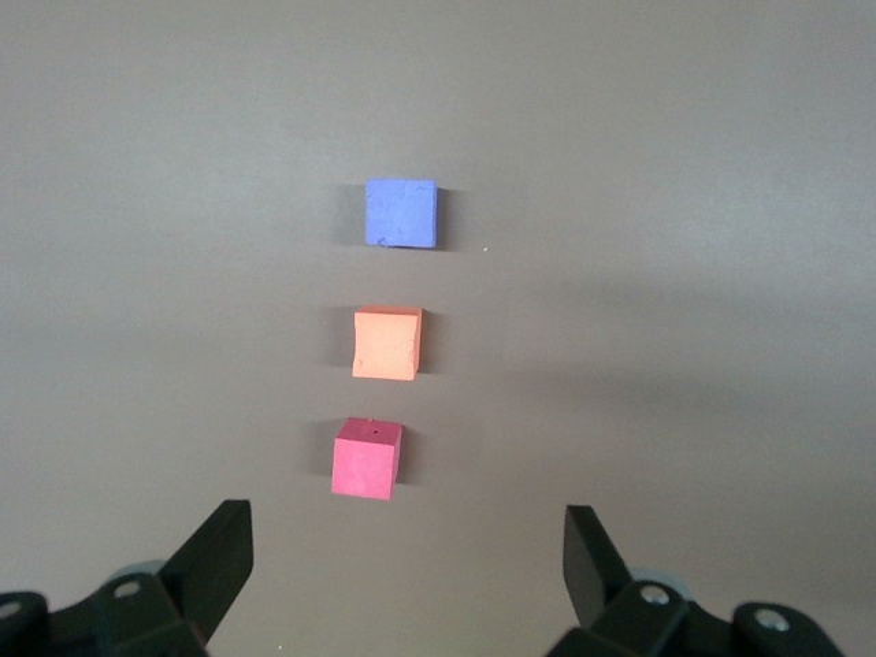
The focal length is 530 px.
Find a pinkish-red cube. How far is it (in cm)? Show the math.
Location: (366, 460)
Endpoints: (360, 498), (371, 419)
Span in the image = √((371 − 360)² + (498 − 419)²) = 80 px
True span ≈ 8.2 cm
Distance = focal length × true span ÷ span in the image = 530 × 8.2 ÷ 80 = 54.3 cm
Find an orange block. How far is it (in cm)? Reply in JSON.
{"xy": [388, 342], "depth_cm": 49.7}
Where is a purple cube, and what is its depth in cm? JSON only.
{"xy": [401, 212], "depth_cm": 47.4}
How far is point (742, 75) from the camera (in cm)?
49.3
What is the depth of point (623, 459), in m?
0.570
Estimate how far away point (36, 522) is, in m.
0.618
